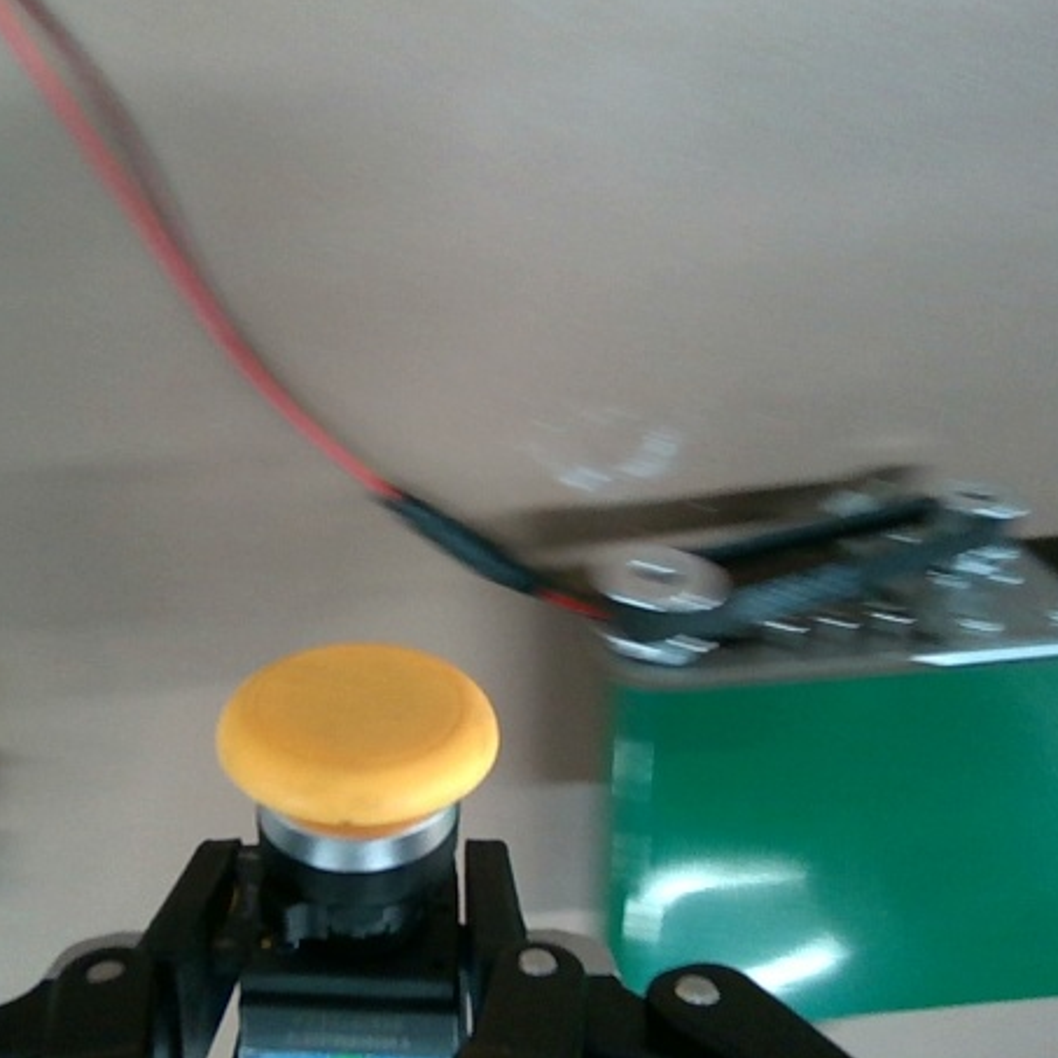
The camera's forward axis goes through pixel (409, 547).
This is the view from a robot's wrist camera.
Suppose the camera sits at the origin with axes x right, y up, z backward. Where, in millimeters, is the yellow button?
-8, -27, -130
